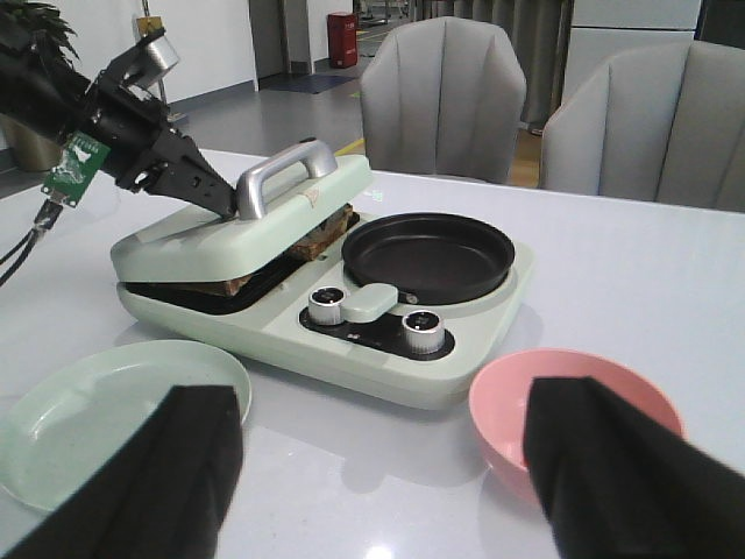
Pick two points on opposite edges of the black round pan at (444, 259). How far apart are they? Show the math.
True span ≈ 15.5 cm
Opposite edges: (343, 259), (512, 259)
Span in the image = 512 - 343 = 169 px
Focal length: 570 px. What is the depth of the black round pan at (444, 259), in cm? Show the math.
Depth = focal length * true span / span in the image = 570 * 15.5 / 169 = 52.3 cm
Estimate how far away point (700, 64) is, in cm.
116.2
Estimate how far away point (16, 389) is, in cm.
50.1
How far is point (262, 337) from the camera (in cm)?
46.4
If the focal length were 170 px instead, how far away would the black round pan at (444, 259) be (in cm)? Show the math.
Depth = focal length * true span / span in the image = 170 * 15.5 / 169 = 15.6 cm
